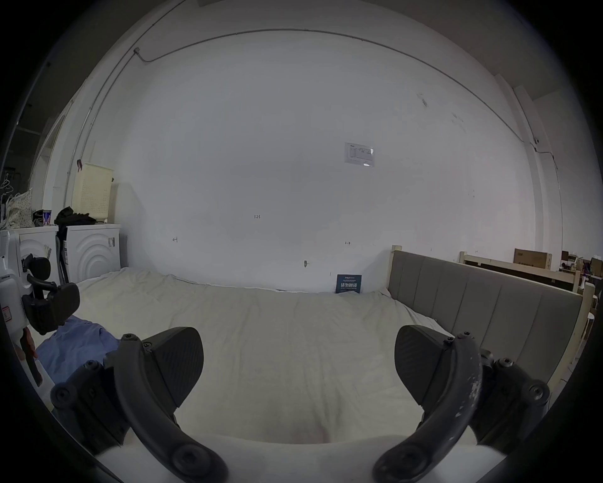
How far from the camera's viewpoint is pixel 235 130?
3.590 ft

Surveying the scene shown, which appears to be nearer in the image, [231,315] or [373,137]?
[231,315]

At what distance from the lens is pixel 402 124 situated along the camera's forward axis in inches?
44.81

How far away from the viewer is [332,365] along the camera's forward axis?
43.9 centimetres

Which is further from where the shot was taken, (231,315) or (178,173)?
(178,173)

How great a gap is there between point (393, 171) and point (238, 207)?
115.0 centimetres

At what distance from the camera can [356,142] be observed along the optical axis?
113.9 centimetres

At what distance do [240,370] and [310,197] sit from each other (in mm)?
1024

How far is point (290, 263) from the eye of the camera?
45.96 inches

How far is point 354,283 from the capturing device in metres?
1.193

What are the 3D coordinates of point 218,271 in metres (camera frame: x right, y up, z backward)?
(-0.584, -0.204, -1.146)

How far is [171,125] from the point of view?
1052 mm

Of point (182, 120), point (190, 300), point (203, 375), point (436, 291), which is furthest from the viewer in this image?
point (182, 120)

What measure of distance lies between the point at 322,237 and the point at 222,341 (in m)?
0.859

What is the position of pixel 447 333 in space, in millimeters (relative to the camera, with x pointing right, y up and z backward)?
(563, -353, -475)

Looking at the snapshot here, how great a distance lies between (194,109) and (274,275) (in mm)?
1536

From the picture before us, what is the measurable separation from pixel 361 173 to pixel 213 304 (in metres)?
1.218

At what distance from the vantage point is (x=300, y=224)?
3.800ft

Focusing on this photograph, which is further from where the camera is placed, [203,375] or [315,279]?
[315,279]

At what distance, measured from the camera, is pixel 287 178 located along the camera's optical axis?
1137 mm

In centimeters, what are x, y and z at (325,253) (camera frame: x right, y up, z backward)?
(15.9, -7.5, -117.5)

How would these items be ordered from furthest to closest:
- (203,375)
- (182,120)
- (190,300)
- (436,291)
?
1. (182,120)
2. (190,300)
3. (436,291)
4. (203,375)

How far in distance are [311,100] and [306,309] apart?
145.3 centimetres
